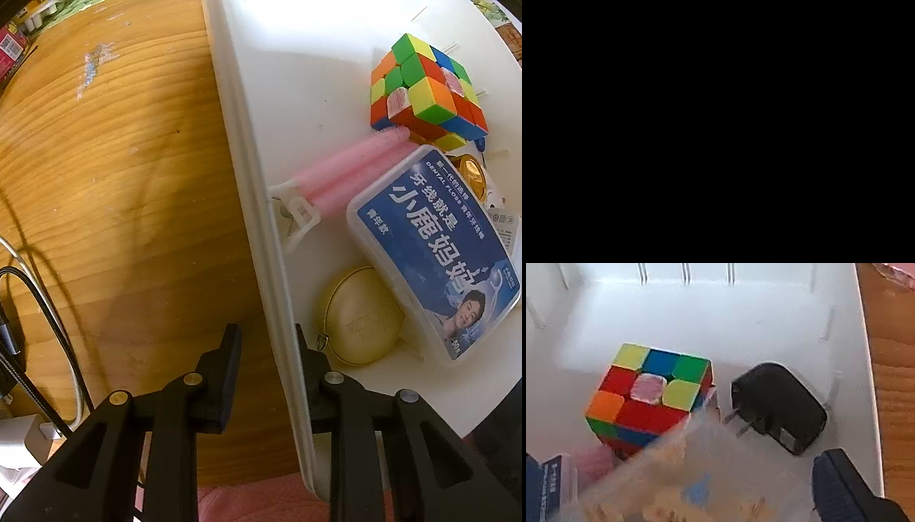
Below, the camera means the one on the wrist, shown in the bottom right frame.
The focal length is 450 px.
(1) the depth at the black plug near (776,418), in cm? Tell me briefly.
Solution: The black plug near (776,418) sits 25.3 centimetres from the camera.
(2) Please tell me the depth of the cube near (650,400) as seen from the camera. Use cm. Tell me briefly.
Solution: The depth of the cube near (650,400) is 23.4 centimetres.
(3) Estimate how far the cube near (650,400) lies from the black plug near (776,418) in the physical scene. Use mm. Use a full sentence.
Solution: The actual distance between the black plug near (776,418) and the cube near (650,400) is close to 76 millimetres.
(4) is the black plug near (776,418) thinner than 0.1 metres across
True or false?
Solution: True.
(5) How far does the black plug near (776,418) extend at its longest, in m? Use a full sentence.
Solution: The longest side of the black plug near (776,418) is approximately 0.061 metres.
